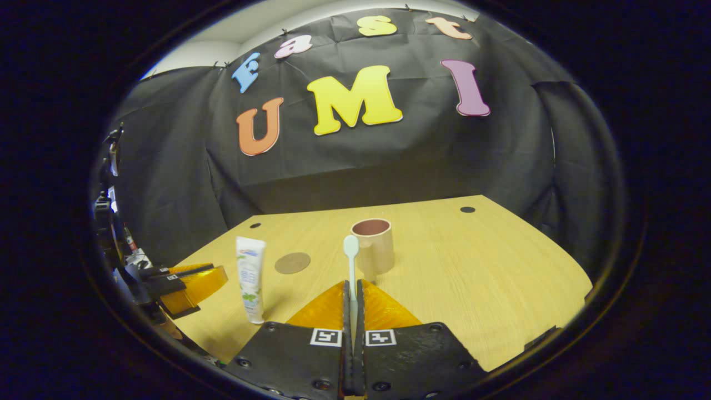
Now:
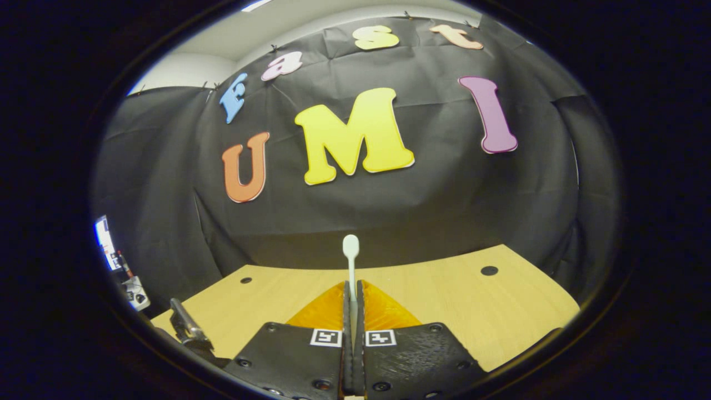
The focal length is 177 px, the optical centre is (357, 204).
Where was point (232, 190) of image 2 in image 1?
[246, 145]
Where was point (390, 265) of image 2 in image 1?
[383, 203]
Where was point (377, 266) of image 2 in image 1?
[372, 205]
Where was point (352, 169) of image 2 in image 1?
[353, 122]
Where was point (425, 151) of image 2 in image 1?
[411, 111]
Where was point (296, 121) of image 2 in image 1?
[308, 88]
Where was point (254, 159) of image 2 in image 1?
[268, 118]
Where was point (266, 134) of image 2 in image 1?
[280, 99]
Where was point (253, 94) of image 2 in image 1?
[266, 68]
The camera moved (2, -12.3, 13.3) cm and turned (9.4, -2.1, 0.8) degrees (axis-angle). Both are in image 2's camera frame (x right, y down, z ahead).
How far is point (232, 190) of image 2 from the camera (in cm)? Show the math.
In image 1: (246, 145)
Lens distortion: too large to triangulate
Depth by eye ≈ 61.0 cm
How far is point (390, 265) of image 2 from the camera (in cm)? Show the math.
In image 1: (383, 203)
Lens distortion: too large to triangulate
Depth by eye ≈ 55.6 cm
